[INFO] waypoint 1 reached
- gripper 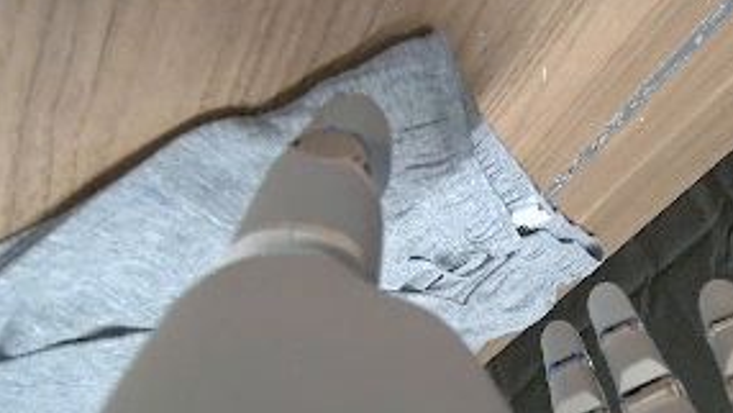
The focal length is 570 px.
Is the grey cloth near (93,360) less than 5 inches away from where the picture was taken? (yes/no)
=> No.
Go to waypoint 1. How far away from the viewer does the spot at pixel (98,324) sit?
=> 10.3 inches.
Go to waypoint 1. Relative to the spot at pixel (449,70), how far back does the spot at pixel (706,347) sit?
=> 11.8 inches.
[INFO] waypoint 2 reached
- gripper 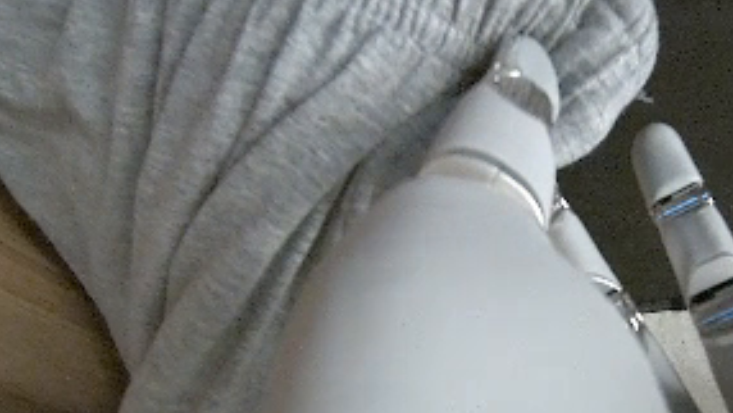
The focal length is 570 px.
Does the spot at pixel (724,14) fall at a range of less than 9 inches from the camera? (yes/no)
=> No.
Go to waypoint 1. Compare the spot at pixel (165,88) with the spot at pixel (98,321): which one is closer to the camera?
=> The spot at pixel (165,88).
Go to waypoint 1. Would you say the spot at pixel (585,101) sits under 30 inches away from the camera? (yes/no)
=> Yes.
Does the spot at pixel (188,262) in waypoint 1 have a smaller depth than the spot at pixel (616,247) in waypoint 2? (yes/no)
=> Yes.
